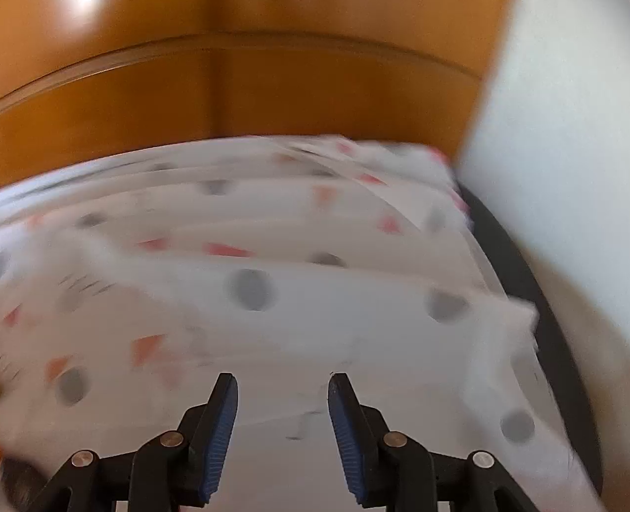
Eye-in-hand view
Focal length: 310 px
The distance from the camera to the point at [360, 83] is 351 mm.
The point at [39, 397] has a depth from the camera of 143 mm.
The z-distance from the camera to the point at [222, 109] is 337 mm.
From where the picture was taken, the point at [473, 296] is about 194 mm away.
